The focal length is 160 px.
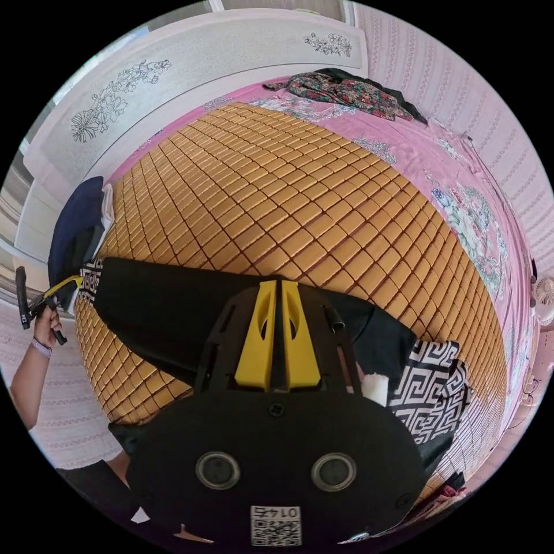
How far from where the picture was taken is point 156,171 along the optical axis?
0.28 m

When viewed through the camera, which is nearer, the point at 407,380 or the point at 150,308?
the point at 407,380

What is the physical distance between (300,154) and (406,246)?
23.7 centimetres

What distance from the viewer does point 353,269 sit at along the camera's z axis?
18.7cm

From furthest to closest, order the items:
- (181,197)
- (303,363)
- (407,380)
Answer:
(181,197), (407,380), (303,363)

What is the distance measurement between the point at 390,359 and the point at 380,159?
35.0cm

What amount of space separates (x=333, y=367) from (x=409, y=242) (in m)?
0.23

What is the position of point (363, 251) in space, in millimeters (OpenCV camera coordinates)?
(113, -40, 191)

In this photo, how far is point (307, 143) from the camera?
24.6 cm

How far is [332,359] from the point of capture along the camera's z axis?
6.4cm

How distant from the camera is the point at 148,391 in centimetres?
17.2

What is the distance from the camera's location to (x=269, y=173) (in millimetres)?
234

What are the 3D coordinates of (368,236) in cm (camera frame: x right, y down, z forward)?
(12.4, -6.2, 19.4)

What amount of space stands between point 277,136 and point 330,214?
0.23 meters

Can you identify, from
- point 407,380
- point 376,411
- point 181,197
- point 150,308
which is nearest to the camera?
point 376,411

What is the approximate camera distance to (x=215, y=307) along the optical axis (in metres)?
0.19

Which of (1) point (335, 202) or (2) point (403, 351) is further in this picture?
(1) point (335, 202)

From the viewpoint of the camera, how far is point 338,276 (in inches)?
7.35

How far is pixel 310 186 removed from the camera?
0.22 meters

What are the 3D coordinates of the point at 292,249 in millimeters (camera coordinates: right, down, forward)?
(20, -42, 199)

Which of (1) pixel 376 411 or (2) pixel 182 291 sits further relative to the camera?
(2) pixel 182 291

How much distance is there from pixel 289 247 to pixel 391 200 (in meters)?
0.19

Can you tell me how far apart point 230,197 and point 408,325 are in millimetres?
317
